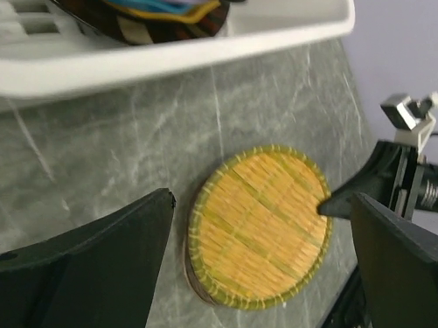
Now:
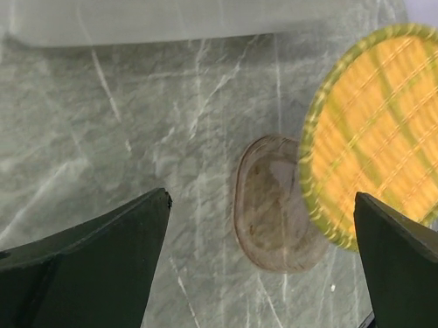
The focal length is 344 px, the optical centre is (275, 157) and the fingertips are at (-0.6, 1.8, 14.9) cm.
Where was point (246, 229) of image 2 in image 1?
[198, 265]
